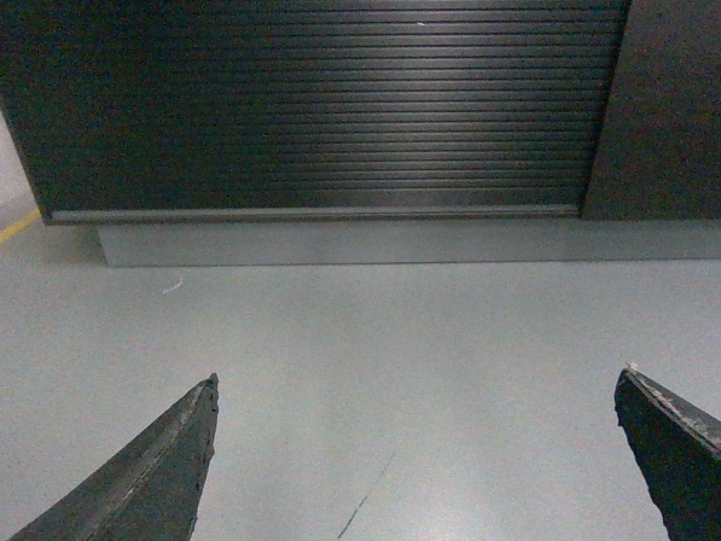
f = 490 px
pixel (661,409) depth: 8.3 cm.
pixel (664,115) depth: 102.9 cm.
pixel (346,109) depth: 106.7 cm.
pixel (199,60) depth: 101.7 cm.
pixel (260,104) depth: 105.9 cm.
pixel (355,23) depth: 98.4 cm.
